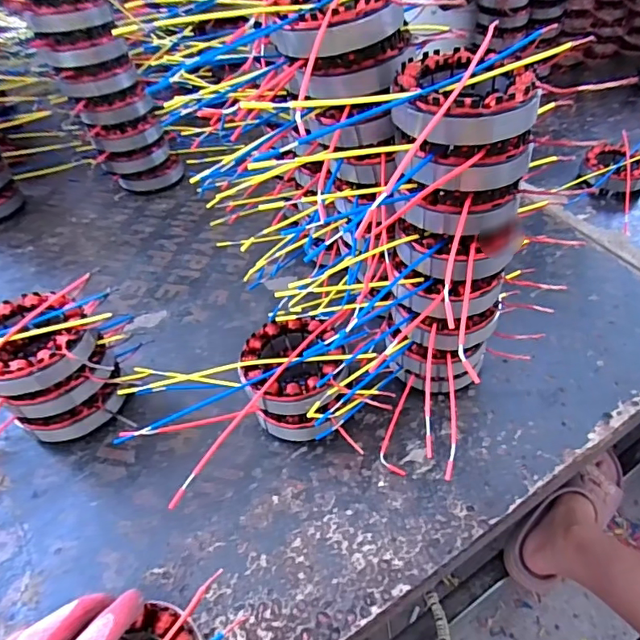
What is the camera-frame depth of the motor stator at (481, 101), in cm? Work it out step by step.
Edge pixels: (393, 91), (539, 97)
Physical size across the view ≈ 8.9 cm
Size in pixels = √((539 - 393)² + (97 - 91)²) = 146 px
Focal length ≈ 510 px
Depth = focal length · physical size / size in pixels = 510 · 8.9 / 146 = 31.1 cm
